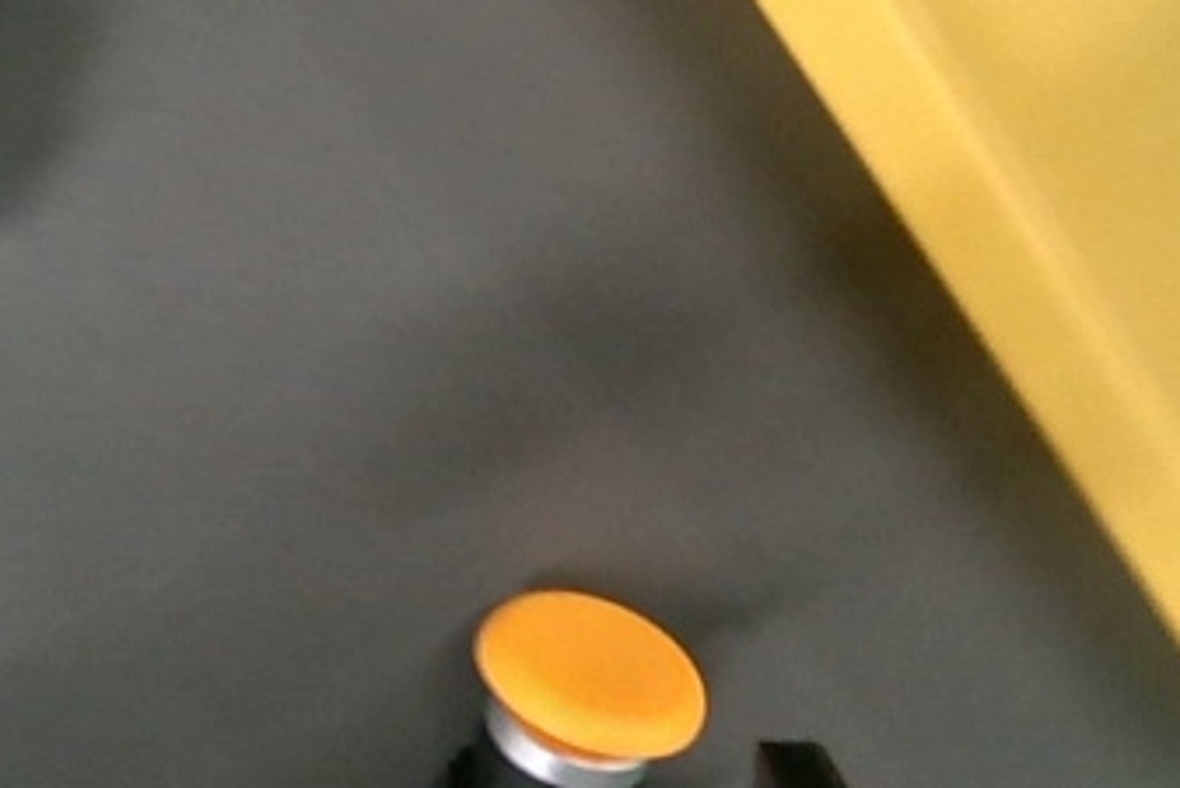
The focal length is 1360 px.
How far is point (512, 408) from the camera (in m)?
0.226
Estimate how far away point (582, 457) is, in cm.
23.0
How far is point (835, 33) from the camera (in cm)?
18.5
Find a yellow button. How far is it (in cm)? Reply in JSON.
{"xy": [575, 667], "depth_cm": 21.7}
